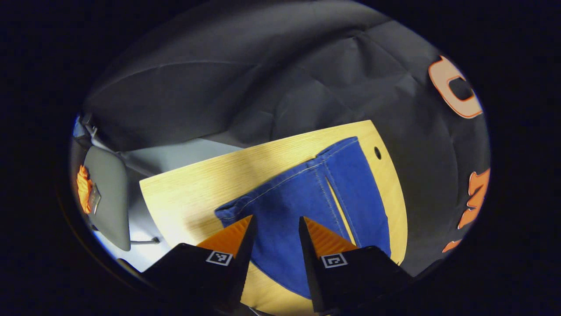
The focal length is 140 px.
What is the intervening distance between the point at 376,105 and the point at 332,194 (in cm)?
56.2

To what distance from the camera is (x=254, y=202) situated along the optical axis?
7.90 inches

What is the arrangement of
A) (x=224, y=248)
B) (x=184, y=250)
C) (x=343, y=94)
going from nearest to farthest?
(x=184, y=250)
(x=224, y=248)
(x=343, y=94)

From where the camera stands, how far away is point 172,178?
0.528 feet

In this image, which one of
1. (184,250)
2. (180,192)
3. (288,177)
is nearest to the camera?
(184,250)

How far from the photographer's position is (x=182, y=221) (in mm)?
147

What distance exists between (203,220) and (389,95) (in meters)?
0.77

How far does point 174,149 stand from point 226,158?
0.99 m

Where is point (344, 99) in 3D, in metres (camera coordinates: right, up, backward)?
(0.327, 0.360, -0.602)

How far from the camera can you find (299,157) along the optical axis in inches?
10.96

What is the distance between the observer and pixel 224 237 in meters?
0.09

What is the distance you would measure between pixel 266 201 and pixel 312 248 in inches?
5.40

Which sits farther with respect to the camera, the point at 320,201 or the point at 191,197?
the point at 320,201

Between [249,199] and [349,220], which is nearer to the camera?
[249,199]

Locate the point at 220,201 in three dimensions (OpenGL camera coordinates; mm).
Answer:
(-88, -66, -185)

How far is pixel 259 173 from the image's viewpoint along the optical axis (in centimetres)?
22.9

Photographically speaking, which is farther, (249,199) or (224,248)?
(249,199)

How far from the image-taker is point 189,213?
15.6 cm

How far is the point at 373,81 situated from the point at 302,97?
1.277ft

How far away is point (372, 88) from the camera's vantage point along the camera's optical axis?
457 millimetres

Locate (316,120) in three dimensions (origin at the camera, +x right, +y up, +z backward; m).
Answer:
(0.211, 0.267, -0.768)

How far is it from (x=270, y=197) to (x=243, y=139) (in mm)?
918

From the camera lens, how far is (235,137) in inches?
40.62
